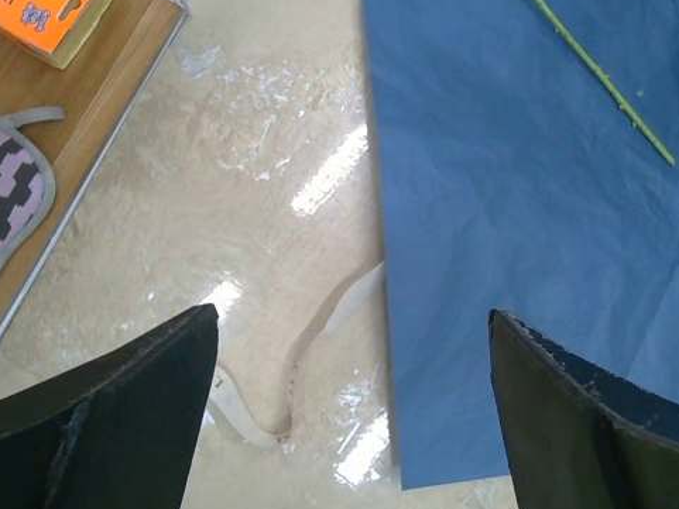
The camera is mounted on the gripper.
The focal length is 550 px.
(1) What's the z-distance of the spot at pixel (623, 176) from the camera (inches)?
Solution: The depth is 16.3 in.
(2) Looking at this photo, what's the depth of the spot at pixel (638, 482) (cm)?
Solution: About 6.5 cm.
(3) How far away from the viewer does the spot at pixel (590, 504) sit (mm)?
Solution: Somewhere near 79 mm.
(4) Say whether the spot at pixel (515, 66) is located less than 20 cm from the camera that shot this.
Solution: no
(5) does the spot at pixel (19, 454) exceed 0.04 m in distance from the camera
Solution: yes
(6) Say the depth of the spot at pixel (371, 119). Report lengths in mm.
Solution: I'd say 408 mm.
